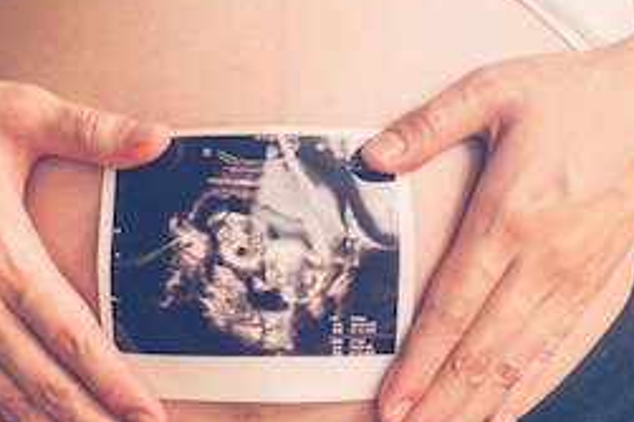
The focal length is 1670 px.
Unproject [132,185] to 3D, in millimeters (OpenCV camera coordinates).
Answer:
(-79, -11, 716)

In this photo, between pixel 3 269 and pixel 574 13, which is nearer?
pixel 3 269

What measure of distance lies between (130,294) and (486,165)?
0.55 feet

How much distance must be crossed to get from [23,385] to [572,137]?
0.86ft

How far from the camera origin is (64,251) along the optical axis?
736 mm

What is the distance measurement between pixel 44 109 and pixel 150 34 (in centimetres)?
8

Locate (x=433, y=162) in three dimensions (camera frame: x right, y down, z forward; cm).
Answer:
(5, -2, 74)

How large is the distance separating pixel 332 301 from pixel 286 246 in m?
0.03

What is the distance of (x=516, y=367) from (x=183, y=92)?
19 cm

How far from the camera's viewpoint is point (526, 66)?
2.43 ft

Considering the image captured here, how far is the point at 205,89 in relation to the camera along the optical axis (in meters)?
0.75

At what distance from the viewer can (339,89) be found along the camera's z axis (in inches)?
29.7

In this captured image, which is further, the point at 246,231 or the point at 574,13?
the point at 574,13

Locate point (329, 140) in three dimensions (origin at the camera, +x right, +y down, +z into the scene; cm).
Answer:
(1, -3, 72)

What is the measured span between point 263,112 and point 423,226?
0.09 meters

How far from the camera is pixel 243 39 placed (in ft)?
2.51

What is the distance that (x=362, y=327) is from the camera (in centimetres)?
72

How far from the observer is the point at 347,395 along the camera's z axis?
0.72 m

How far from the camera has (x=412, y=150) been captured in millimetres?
716

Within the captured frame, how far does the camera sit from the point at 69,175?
0.74m
